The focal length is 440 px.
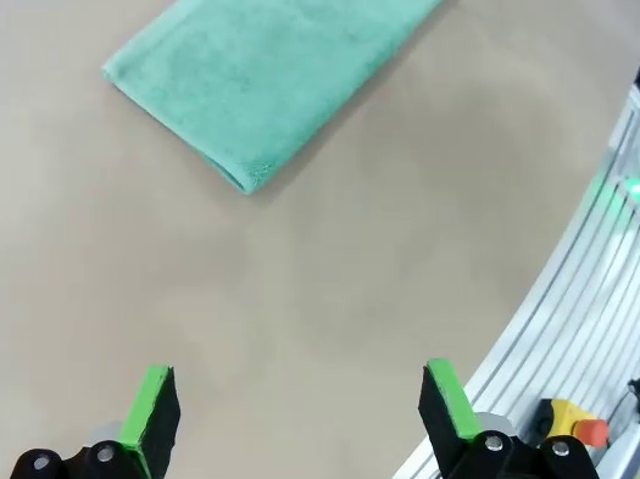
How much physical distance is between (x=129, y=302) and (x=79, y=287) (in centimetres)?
4.1

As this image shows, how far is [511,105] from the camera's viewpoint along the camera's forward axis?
1.338 ft

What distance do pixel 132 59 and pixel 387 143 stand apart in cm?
22.5

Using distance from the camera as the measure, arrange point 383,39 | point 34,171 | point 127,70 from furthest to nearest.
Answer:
point 383,39 > point 127,70 > point 34,171

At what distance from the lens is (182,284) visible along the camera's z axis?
1.032 feet

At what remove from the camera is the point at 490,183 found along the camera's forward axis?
39.0 centimetres

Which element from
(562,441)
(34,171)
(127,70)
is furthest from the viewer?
(127,70)

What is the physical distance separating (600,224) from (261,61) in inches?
21.95

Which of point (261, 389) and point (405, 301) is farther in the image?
point (405, 301)

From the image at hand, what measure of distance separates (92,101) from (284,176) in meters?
0.169

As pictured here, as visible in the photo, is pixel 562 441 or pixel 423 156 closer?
pixel 562 441

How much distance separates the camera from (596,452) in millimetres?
558

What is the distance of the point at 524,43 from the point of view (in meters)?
0.426

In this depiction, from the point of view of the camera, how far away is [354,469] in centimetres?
33.0

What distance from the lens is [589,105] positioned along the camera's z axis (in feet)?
1.451

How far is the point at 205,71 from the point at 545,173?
338 millimetres

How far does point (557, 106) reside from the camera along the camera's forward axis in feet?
1.398

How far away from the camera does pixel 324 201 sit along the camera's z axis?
34.8cm

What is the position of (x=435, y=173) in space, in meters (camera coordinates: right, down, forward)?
(0.101, -0.058, 0.376)

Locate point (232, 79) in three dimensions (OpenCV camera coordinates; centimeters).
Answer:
(-7.0, -13.0, 33.9)

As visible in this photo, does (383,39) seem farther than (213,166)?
Yes

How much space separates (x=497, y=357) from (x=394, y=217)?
28.9 cm

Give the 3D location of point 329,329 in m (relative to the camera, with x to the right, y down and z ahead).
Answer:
(0.008, 0.070, 0.338)
